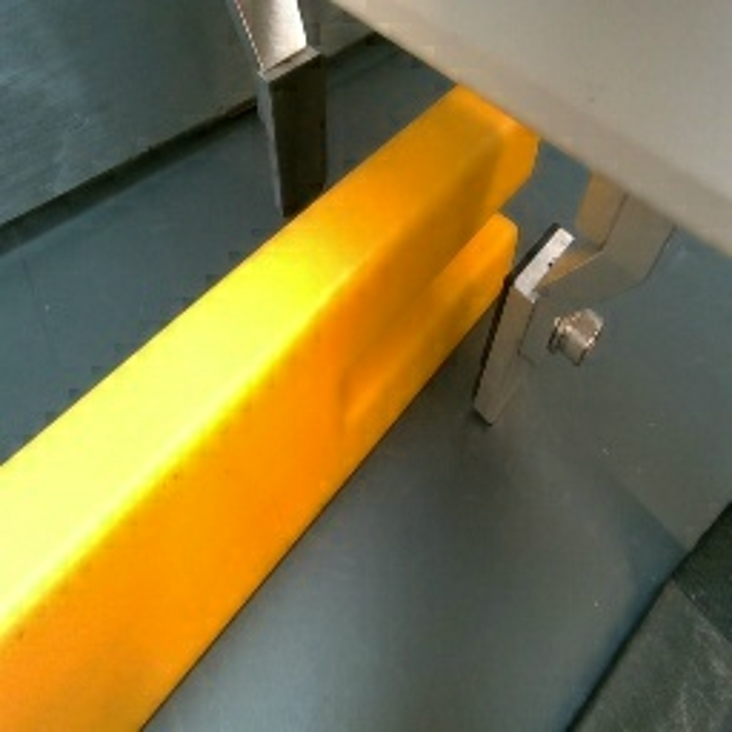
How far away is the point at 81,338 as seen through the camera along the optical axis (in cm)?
15.2

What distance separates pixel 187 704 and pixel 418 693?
5.2 cm

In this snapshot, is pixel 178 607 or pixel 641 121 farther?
pixel 178 607

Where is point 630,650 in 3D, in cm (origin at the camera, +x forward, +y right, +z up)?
(9.4, 5.8, -4.5)

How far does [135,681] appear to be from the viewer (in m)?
0.086

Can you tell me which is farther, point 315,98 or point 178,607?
point 315,98

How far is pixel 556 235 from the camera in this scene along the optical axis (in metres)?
0.114

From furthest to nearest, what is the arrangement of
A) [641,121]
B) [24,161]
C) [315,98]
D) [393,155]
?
1. [24,161]
2. [315,98]
3. [393,155]
4. [641,121]

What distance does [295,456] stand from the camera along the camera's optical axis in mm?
95

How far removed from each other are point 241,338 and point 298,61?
71 millimetres

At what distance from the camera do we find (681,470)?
4.70 inches

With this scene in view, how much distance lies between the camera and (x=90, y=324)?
0.155 m

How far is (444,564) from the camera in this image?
0.365 ft

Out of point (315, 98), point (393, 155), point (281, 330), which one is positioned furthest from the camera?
point (315, 98)

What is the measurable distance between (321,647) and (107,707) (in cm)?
4.4

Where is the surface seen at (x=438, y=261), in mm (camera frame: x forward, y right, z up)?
(106, 19, 19)

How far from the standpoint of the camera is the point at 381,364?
0.112m

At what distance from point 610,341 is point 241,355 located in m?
0.119

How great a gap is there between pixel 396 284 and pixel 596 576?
7.3 cm

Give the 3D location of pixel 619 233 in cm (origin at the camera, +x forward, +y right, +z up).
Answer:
(8.9, 5.2, 2.0)

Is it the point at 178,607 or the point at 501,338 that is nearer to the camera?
the point at 178,607

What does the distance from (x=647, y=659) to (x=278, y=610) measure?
82mm

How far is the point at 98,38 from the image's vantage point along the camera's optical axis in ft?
0.582
